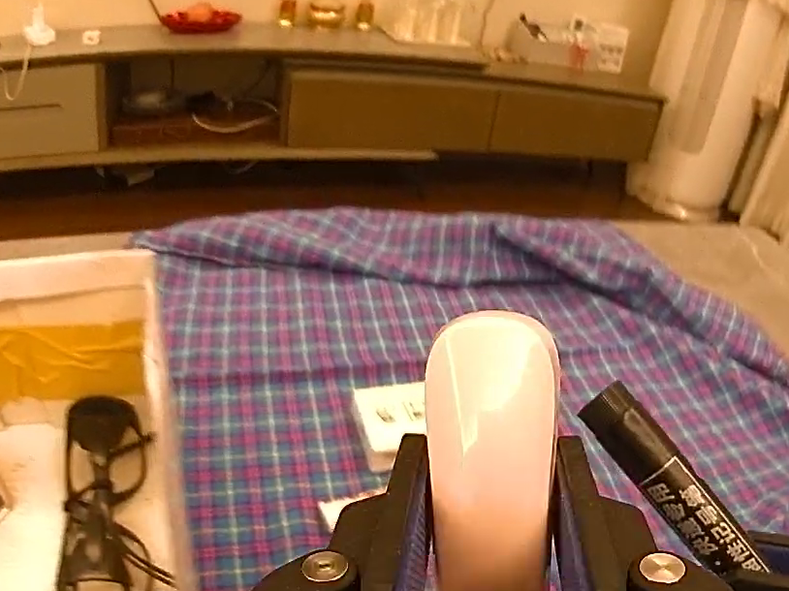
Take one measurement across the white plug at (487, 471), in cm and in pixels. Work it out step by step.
Actual size ≈ 2.2 cm
Edges: (430, 470), (553, 473)
Size in pixels = sqrt((553 - 430)^2 + (473 - 470)^2) = 123 px
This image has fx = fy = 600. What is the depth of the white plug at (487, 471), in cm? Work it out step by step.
Distance = focal length * actual size / size in pixels = 600 * 2.2 / 123 = 10.7 cm
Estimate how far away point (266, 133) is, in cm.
143.0
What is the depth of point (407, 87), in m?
1.45
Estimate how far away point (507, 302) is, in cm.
52.4
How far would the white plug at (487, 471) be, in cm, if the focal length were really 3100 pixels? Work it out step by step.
Distance = focal length * actual size / size in pixels = 3100 * 2.2 / 123 = 55.4 cm
